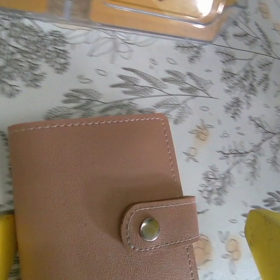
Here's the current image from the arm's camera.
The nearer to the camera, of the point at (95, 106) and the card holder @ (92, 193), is the card holder @ (92, 193).
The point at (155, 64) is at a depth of 13.8 centimetres.
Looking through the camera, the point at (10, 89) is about 10.1 centimetres away.
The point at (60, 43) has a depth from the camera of 11.4 centimetres.
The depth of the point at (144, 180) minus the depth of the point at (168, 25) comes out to -3.1 centimetres.
